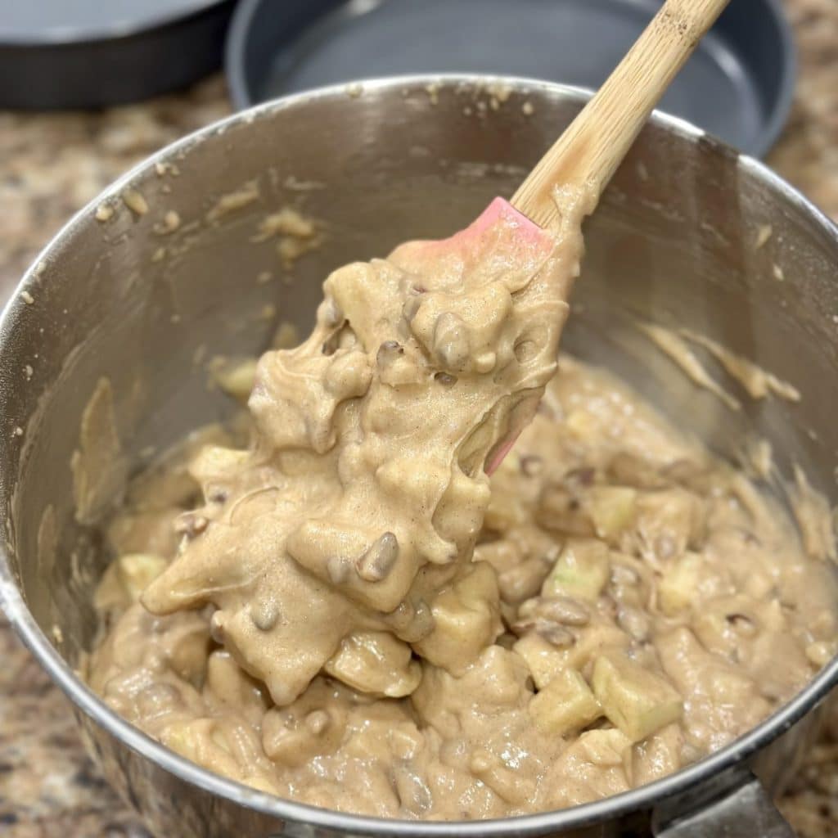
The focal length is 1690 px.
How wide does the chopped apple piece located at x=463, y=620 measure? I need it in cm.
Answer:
1.7
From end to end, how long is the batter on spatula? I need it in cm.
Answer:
12.8
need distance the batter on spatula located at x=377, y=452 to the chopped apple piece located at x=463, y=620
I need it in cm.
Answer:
4.4
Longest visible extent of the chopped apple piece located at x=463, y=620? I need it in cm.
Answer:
2.5
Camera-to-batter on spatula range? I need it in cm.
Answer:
37.2
